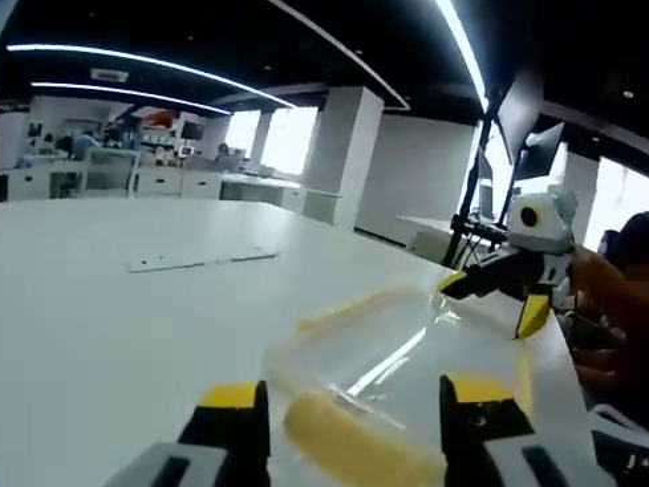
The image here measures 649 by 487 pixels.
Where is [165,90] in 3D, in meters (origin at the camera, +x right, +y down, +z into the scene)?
(-3.806, -3.566, 5.108)

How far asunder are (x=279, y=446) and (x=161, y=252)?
15.34 inches

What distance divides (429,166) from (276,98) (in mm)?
3568

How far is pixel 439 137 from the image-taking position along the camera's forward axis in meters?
4.792

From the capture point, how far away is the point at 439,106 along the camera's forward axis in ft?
14.736

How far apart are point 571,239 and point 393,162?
546.3cm

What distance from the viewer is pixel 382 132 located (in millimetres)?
5450

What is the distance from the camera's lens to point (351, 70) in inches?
154.34

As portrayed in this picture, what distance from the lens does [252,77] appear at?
4685 mm

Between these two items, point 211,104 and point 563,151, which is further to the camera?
point 211,104

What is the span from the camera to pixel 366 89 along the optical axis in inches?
171.37

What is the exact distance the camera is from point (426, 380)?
23.0 centimetres

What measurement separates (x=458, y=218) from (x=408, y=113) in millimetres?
5021

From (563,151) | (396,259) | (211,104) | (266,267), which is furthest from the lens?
(211,104)

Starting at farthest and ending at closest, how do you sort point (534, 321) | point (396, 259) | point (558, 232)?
point (396, 259), point (558, 232), point (534, 321)

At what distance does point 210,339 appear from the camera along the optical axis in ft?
0.805

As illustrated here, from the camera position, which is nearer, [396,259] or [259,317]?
[259,317]

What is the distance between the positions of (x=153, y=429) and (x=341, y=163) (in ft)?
15.351

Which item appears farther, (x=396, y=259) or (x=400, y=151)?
(x=400, y=151)

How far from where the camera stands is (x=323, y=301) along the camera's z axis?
387 millimetres

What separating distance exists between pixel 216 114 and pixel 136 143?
232.8 cm

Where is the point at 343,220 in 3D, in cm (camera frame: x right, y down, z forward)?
(32.1, -39.4, 489.1)

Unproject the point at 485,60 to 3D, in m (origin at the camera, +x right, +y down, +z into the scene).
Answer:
(1.790, -2.163, 2.350)
